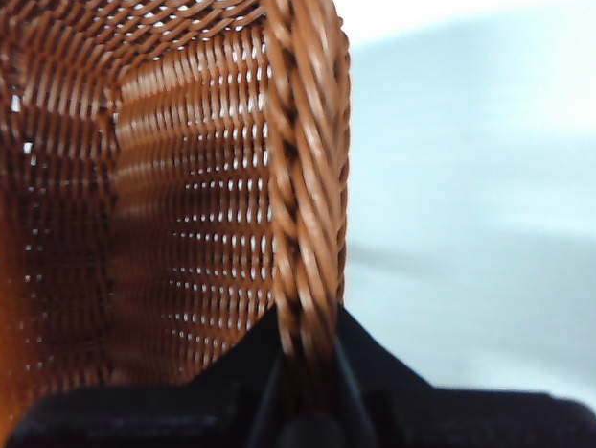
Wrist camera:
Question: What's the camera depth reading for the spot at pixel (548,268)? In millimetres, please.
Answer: 229 millimetres

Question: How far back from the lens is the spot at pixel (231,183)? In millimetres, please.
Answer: 189 millimetres

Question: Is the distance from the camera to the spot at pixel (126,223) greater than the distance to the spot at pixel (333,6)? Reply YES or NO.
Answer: YES

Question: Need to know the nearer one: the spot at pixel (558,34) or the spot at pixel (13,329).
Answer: the spot at pixel (13,329)

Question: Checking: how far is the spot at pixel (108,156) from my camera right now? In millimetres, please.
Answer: 234 millimetres

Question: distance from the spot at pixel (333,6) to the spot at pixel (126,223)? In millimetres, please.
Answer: 171 millimetres

